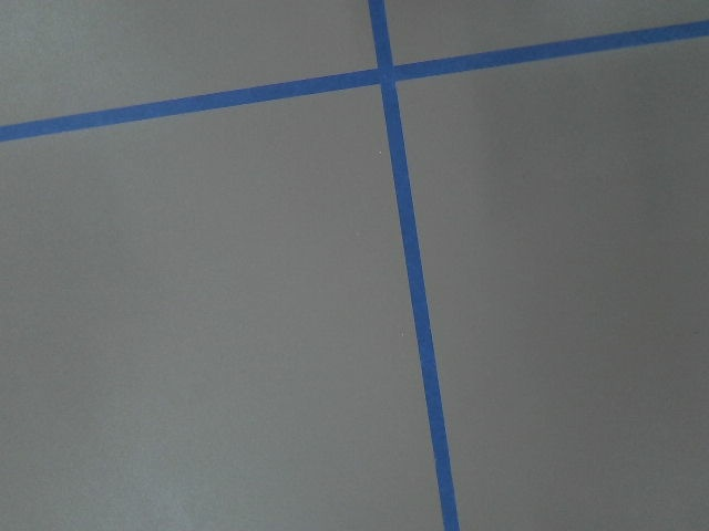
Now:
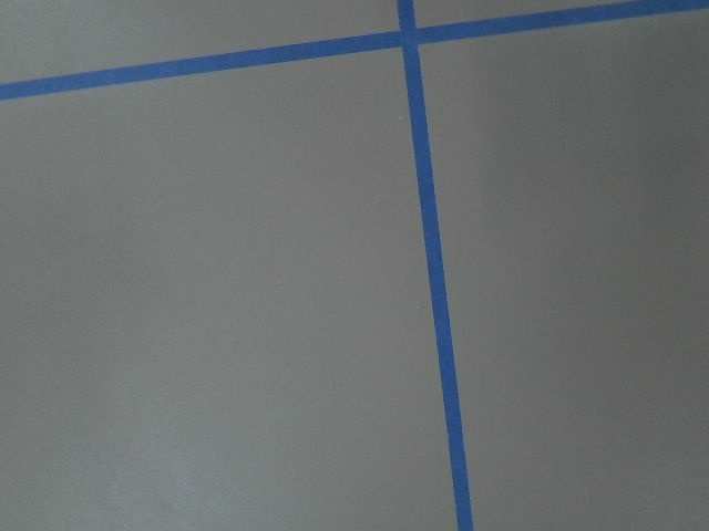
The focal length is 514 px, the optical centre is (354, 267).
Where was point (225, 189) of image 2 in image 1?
[212, 224]
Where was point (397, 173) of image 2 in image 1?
[378, 204]
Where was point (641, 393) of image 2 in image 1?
[623, 412]
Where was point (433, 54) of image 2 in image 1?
[410, 90]
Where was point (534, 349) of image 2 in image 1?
[517, 372]
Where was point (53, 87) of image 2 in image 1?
[44, 130]
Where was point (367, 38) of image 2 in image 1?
[346, 76]
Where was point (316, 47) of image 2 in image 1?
[297, 85]
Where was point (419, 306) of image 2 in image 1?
[403, 333]
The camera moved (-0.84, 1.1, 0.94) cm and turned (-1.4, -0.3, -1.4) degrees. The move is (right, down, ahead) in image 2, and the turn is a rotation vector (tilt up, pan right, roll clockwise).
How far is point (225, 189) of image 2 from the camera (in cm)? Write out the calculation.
In image 1: (212, 224)
Lens distortion: small
With the camera's turn undone = (212, 224) rotated by (1.4, 0.3, 1.4) degrees = (216, 208)
Shift in y = 208 - 189 = 19 px
Pixels from centre = 208 - 267 = -59 px
Depth = (focal length * move down - pixels from centre * move ahead) / shift = (514 * 1.1 - (-59) * 0.94) / 19 = (565.4 - (-55.46)) / 19 = 620.86 / 19 = 32.7 cm
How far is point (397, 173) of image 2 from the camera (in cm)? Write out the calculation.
In image 1: (378, 204)
Lens distortion: small
With the camera's turn undone = (378, 204) rotated by (1.4, 0.3, 1.4) degrees = (382, 192)
Shift in y = 192 - 173 = 19 px
Pixels from centre = 192 - 267 = -75 px
Depth = (focal length * move down - pixels from centre * move ahead) / shift = (514 * 1.1 - (-75) * 0.94) / 19 = (565.4 - (-70.5)) / 19 = 635.9 / 19 = 33.5 cm
